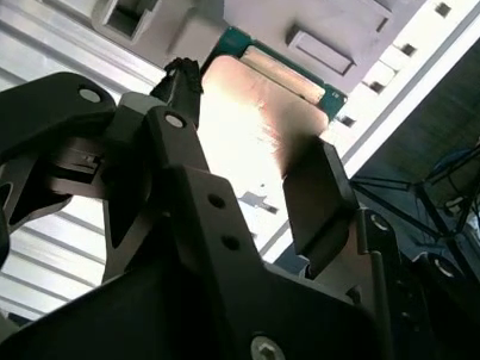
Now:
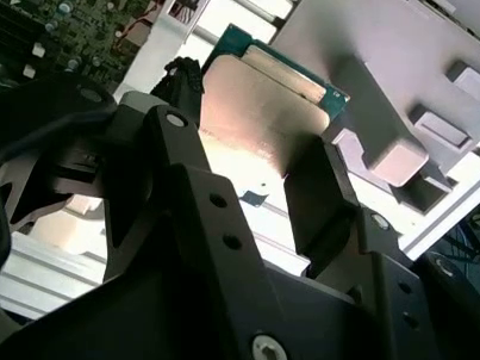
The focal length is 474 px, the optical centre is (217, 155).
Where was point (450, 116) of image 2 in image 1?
[331, 39]
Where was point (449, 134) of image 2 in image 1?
[330, 59]
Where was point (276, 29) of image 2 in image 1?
out of view
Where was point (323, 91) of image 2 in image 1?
moved
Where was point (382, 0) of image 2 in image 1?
out of view
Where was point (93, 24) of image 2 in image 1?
out of view
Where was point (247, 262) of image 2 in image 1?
on the gripper
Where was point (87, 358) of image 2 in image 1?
on the gripper
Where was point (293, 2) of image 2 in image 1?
out of view
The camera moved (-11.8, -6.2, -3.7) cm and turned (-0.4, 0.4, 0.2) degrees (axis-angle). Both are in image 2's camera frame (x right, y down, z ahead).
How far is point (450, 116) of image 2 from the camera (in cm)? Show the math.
Match in image 1: (331, 39)
Lens distortion: small
Without the rotation = (331, 39) rotated by (0.4, -0.4, -0.2) degrees = (327, 35)
Shift in x = 327 − 450 = -123 px
Pixels from centre = 327 − 217 = 110 px
Depth = (focal length × move right − pixels from centre × move ahead) ÷ shift = (474 × (-11.8) − 110 × (-3.7)) ÷ (-123) = (-5593.2 − (-407)) ÷ (-123) = -5186.2 ÷ (-123) = 42.2 cm
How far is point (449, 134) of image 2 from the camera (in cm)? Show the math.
Match in image 1: (330, 59)
Lens distortion: small
Without the rotation = (330, 59) rotated by (0.4, -0.4, -0.2) degrees = (326, 55)
Shift in x = 326 − 449 = -123 px
Pixels from centre = 326 − 217 = 109 px
Depth = (focal length × move right − pixels from centre × move ahead) ÷ shift = (474 × (-11.8) − 109 × (-3.7)) ÷ (-123) = (-5593.2 − (-403.3)) ÷ (-123) = -5189.9 ÷ (-123) = 42.2 cm
